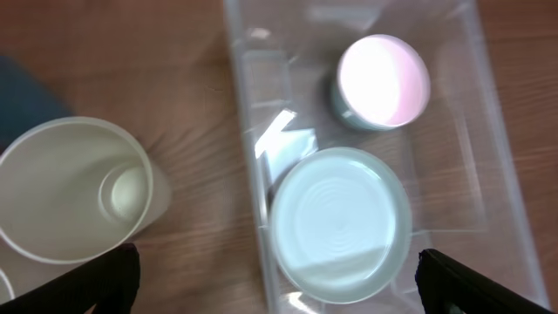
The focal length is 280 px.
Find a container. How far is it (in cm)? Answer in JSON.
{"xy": [429, 160], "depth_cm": 43.6}
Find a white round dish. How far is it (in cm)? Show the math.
Position in the image: (342, 222)
Edge pixels: (270, 225), (411, 225)
Span in the image = 411 − 270 = 141 px
True span ≈ 18.4 cm
Distance = focal length × true span ÷ span in the image = 280 × 18.4 ÷ 141 = 36.5 cm
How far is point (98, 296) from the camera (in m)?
0.07
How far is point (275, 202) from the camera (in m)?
0.35
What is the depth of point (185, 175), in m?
0.35
